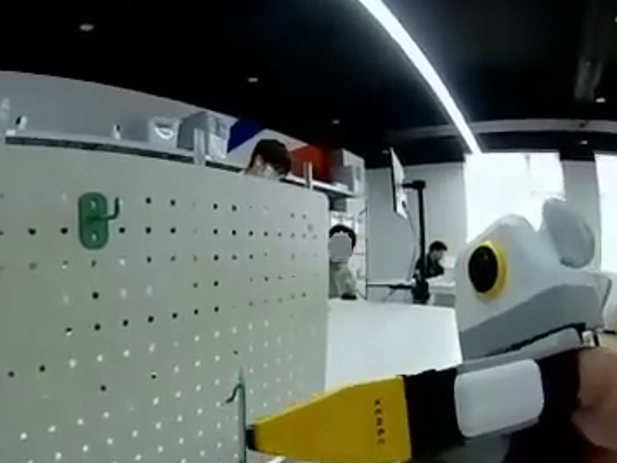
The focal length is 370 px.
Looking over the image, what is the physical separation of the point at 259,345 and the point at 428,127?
5.198 meters

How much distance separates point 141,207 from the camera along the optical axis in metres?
0.287

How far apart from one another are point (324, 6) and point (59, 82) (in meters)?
2.143

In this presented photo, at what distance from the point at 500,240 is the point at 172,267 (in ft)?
0.862

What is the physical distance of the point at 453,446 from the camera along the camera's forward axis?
0.094 m

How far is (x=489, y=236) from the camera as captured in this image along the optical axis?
17.0 centimetres

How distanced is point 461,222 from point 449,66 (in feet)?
8.189

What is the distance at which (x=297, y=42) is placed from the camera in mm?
3004

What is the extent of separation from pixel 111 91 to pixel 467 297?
3217 millimetres

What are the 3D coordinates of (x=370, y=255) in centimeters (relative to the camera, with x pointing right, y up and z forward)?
(92.8, -34.1, 546.7)

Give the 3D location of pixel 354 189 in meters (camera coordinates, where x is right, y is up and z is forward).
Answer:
(0.609, 0.551, 4.787)

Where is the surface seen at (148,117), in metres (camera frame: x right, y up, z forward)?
(-1.349, 1.066, 2.924)

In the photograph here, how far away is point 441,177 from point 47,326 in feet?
19.142

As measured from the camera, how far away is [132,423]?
26.0 cm

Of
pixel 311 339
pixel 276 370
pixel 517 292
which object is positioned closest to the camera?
pixel 517 292

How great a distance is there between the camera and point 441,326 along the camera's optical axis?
1376mm

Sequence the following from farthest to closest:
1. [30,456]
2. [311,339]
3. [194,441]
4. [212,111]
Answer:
[212,111], [311,339], [194,441], [30,456]

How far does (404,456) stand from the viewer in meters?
0.091

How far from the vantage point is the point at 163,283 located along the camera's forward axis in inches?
11.88

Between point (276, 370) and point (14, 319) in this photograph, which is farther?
point (276, 370)

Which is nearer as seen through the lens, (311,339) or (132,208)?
(132,208)

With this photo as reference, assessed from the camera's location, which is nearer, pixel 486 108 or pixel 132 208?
pixel 132 208

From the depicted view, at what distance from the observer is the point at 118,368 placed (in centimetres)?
25.6
